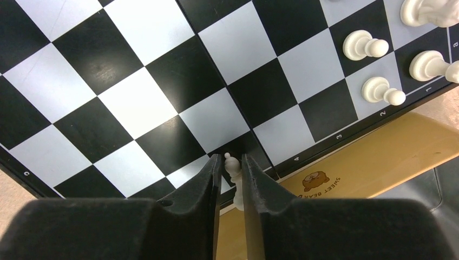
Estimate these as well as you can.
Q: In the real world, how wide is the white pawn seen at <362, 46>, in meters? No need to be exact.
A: 0.02 meters
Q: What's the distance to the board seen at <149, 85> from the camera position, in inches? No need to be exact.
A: 5 inches
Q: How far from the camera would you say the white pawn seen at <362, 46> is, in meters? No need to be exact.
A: 0.12 meters
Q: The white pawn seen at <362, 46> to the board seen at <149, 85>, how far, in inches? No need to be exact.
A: 5 inches
